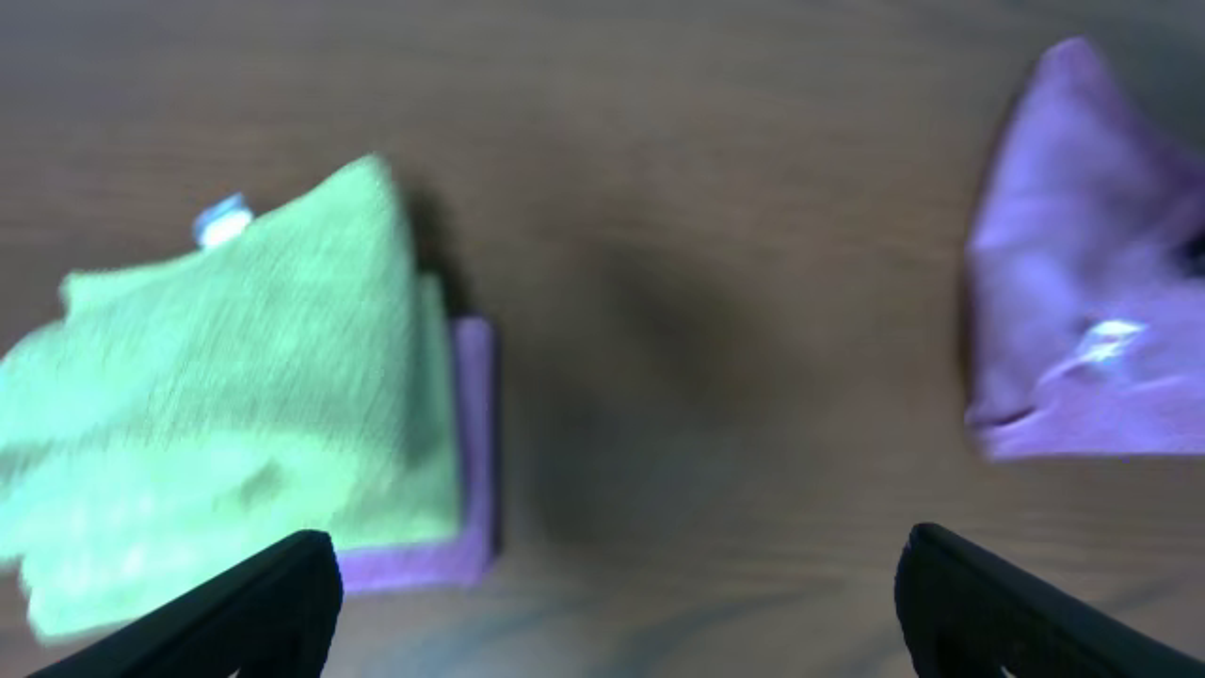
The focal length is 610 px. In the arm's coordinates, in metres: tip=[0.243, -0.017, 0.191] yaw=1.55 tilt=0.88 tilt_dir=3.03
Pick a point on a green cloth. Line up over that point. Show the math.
Green cloth: at (228, 417)
Going straight down, the gripper lands at: (554, 590)
Offset right in the picture ≈ -0.111 m
Offset up in the picture ≈ 0.048 m
Picture right, in the arm's axes = (cos(yaw), sin(yaw)) = (cos(1.55), sin(1.55)) = (0.021, 1.000)
Picture up, in the arm's axes = (-sin(yaw), cos(yaw)) = (-1.000, 0.021)
Move = offset right × picture right + offset up × picture up = -0.111 × (0.021, 1.000) + 0.048 × (-1.000, 0.021) = (-0.050, -0.110) m
New position = tip + move = (0.243, -0.017) + (-0.050, -0.110) = (0.193, -0.127) m
Distance to move = √((-0.050)² + (-0.110)²) = 0.121 m
Lined up before moving (within 0.02 m)? 0.121 ≥ 0.02, so no
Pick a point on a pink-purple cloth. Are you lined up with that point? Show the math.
Pink-purple cloth: at (445, 564)
Going straight down, the gripper lands at: (554, 590)
Offset right in the picture ≈ -0.047 m
Offset up in the picture ≈ 0.009 m
Picture right, in the arm's axes = (cos(yaw), sin(yaw)) = (cos(1.55), sin(1.55)) = (0.021, 1.000)
Picture up, in the arm's axes = (-sin(yaw), cos(yaw)) = (-1.000, 0.021)
Move = offset right × picture right + offset up × picture up = -0.047 × (0.021, 1.000) + 0.009 × (-1.000, 0.021) = (-0.010, -0.047) m
New position = tip + move = (0.243, -0.017) + (-0.010, -0.047) = (0.233, -0.064) m
Distance to move = √((-0.010)² + (-0.047)²) = 0.048 m
Lined up (within 0.02 m)? 0.048 ≥ 0.02, so no
